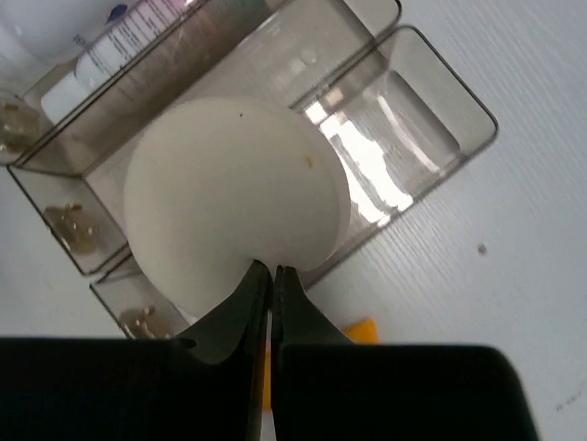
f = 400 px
quick q: pixel [80, 96] under 300 millimetres from the cam? Write 1 for yes and 0 for no. -> 1
Could you estimate how far pixel [497, 15] is from the camera? Roughly is fine. Write numbers in words. -> Two hundred fifty-nine millimetres
Let me know the depth of pixel [153, 266]. Roughly is fine. Write numbers in words. -> One hundred forty-four millimetres
Taking 120 millimetres as the threshold, is pixel [43, 30] beyond it from the camera? Write 1 for yes and 0 for no. -> 1
Distance from camera to pixel [422, 281]: does it exceed 100 millimetres? Write 1 for yes and 0 for no. -> 1
Depth reading at pixel [78, 184]? Roughly is fine. Write numbers in words. -> Two hundred eighty millimetres
Is pixel [517, 355] less than 600 millimetres out from the lens? Write 1 for yes and 0 for no. -> 1
